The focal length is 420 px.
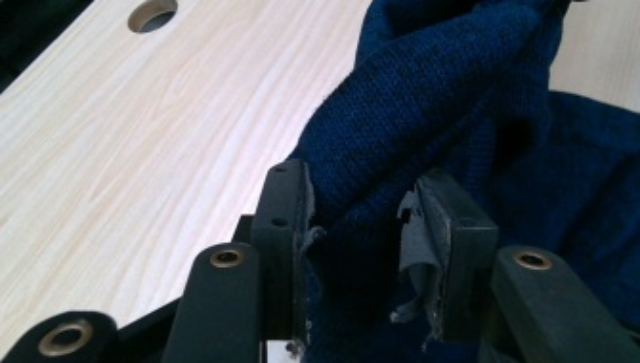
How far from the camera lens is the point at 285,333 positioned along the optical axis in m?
0.078

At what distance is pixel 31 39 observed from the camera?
1536 mm

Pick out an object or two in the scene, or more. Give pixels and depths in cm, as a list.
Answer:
- garment (449,88): 11.0 cm

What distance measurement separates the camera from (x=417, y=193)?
0.098 m

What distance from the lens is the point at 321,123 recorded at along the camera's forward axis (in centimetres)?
10.6

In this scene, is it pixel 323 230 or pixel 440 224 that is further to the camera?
pixel 323 230

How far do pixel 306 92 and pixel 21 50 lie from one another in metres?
1.691

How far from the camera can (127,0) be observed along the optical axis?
0.401 meters

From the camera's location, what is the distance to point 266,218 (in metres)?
0.080

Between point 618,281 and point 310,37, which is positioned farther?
point 310,37

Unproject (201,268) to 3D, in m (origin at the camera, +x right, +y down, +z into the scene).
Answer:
(-0.019, 0.014, 0.068)

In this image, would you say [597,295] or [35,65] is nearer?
[597,295]

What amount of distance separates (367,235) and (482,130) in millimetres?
43

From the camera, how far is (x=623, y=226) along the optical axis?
196mm

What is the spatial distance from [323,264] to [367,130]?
37 millimetres

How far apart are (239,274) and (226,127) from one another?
0.237 meters

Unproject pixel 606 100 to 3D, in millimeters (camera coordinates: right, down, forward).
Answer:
(169, -48, 243)

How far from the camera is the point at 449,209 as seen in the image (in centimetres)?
8.2
